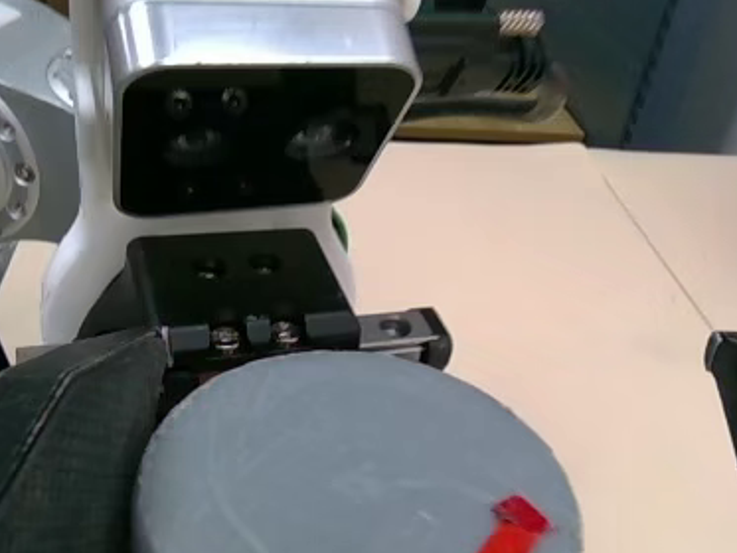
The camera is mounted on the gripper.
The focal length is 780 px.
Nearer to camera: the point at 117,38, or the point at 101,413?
the point at 101,413

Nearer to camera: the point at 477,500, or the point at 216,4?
the point at 477,500

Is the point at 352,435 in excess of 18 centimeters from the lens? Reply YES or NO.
NO

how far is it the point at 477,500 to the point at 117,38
7.3 centimeters

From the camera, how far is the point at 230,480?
7.8 centimeters

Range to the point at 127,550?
7.6 centimeters

